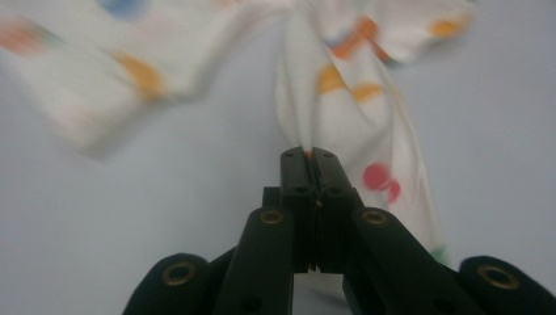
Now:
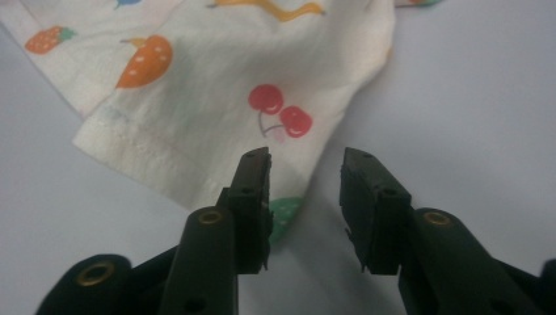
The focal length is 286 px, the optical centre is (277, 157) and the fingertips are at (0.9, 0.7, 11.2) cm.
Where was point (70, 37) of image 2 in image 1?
[58, 45]
